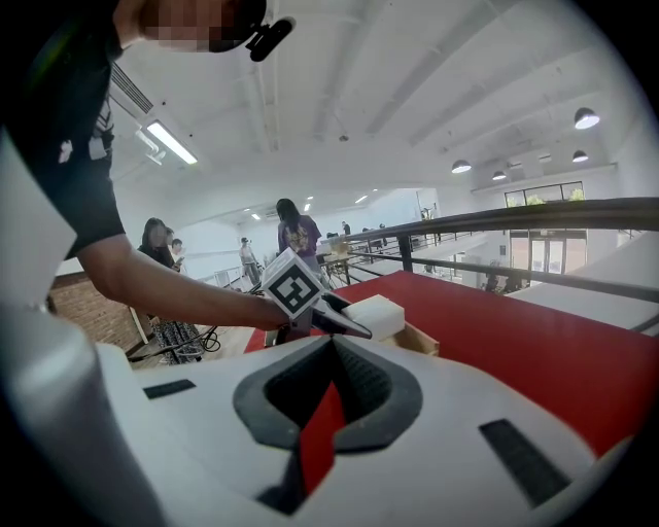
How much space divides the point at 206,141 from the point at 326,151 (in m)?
2.764

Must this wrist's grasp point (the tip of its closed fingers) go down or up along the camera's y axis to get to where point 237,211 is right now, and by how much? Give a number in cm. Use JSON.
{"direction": "up", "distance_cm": 122.9}

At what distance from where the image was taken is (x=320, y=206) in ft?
17.250

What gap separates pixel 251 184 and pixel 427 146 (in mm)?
5217

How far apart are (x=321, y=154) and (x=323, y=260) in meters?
3.051

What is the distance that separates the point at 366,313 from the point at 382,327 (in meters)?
0.040

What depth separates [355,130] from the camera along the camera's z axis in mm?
3199

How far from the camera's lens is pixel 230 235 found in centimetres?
501.4

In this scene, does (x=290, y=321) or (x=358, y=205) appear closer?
(x=290, y=321)

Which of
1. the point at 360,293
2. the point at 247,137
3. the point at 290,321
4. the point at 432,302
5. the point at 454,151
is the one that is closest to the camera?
the point at 290,321

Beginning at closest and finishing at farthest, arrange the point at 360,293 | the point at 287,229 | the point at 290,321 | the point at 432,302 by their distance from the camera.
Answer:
the point at 290,321
the point at 432,302
the point at 360,293
the point at 287,229

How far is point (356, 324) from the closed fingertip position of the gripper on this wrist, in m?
0.160

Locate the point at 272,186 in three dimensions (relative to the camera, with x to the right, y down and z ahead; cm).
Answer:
(-141.6, -175.8, 340.0)

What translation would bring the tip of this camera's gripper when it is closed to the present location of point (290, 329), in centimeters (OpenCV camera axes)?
(-5.4, 5.3, 11.3)

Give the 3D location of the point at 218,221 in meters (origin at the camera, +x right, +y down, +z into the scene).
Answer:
(-3.899, -1.324, 4.625)

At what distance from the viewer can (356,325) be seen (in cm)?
24.4

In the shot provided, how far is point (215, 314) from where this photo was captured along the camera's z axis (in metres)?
0.184

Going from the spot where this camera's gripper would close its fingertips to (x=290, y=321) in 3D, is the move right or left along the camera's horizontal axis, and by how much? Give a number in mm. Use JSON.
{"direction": "left", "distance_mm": 52}

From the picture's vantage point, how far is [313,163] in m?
3.509

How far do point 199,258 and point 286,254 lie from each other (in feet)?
16.892

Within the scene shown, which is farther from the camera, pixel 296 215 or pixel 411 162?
pixel 411 162

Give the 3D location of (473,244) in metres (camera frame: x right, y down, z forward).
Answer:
(5.458, -0.598, 4.750)

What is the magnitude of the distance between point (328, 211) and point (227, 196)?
10.627ft

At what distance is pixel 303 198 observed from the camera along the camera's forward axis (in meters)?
3.645

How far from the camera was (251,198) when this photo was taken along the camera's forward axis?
333.0 centimetres

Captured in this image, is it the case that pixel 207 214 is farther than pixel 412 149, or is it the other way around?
pixel 412 149

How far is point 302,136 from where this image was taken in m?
3.062
